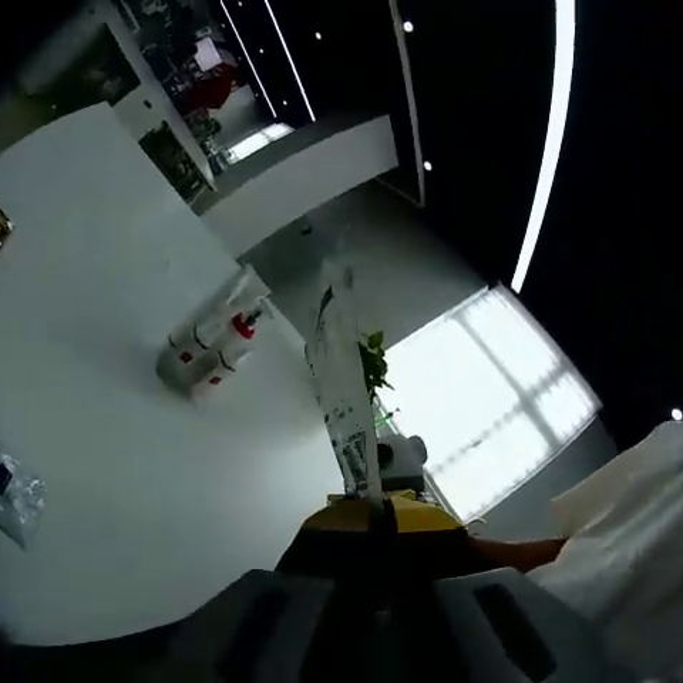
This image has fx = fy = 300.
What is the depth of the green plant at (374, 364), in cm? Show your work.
Physical size ≈ 24.9 cm
Endpoints: (370, 334), (378, 388)
Apparent size = sqrt((378 - 370)^2 + (388 - 334)^2) = 55 px
Depth = focal length * physical size / apparent size = 300 * 24.9 / 55 = 135.8 cm
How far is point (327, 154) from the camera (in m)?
2.35
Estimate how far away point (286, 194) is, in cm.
249.7
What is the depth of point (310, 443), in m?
0.78
